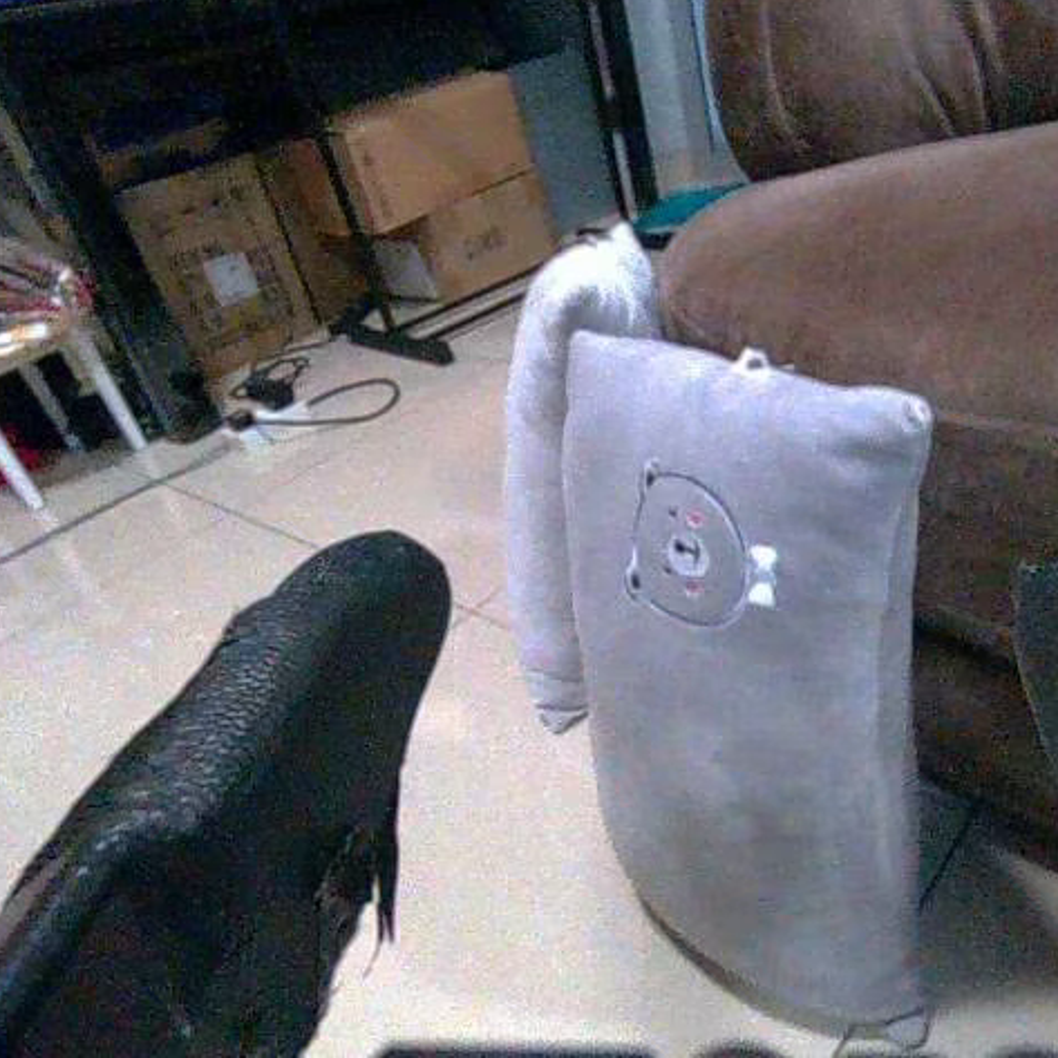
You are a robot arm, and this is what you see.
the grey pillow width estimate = 0.197 metres.
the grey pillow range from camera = 0.454 metres.
